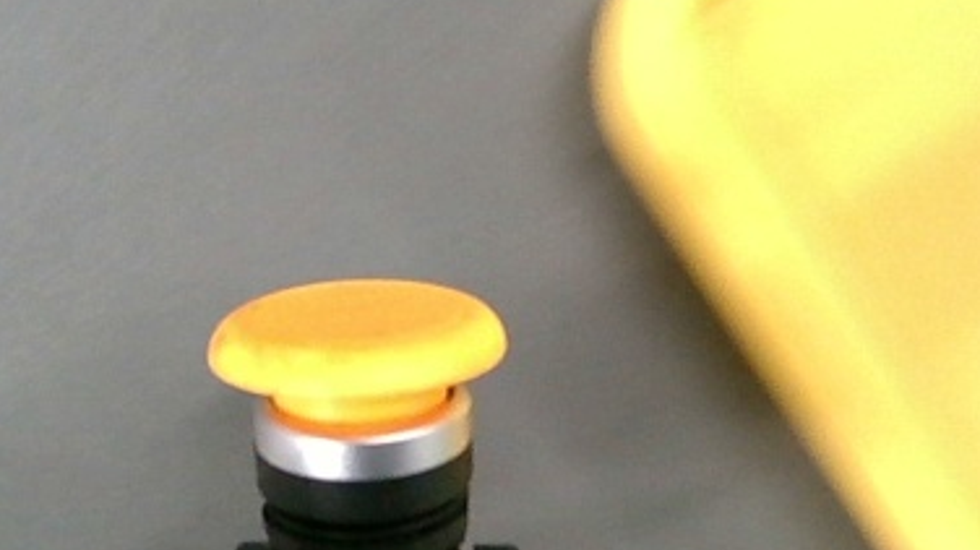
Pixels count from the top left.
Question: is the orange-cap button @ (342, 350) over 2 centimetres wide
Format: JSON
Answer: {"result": true}

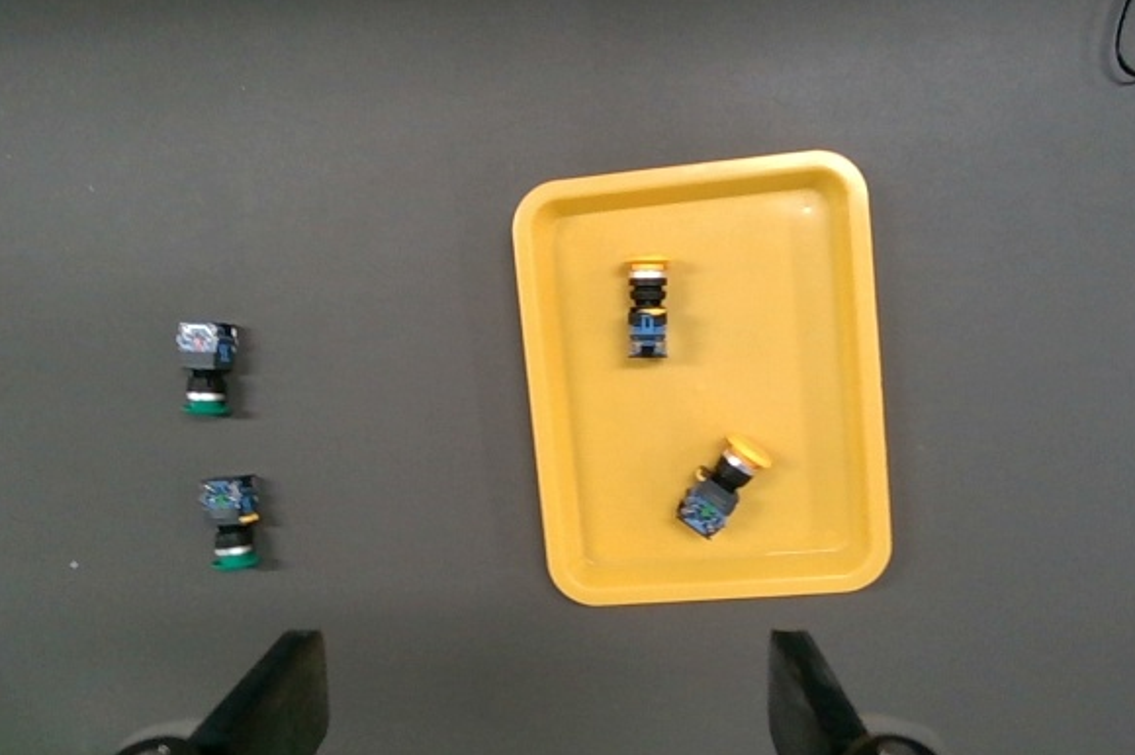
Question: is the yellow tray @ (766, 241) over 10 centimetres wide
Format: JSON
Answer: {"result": true}

